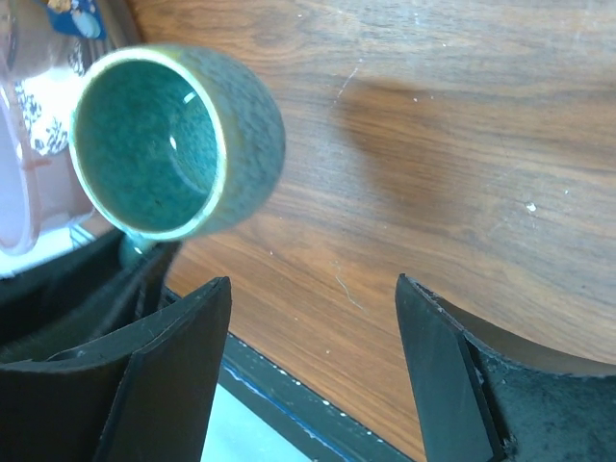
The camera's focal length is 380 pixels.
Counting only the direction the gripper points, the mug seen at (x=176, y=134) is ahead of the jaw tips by 4.6 in.
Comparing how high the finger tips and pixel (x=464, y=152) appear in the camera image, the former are lower.
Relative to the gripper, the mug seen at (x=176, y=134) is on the left.
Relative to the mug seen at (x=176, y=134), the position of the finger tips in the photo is lower.
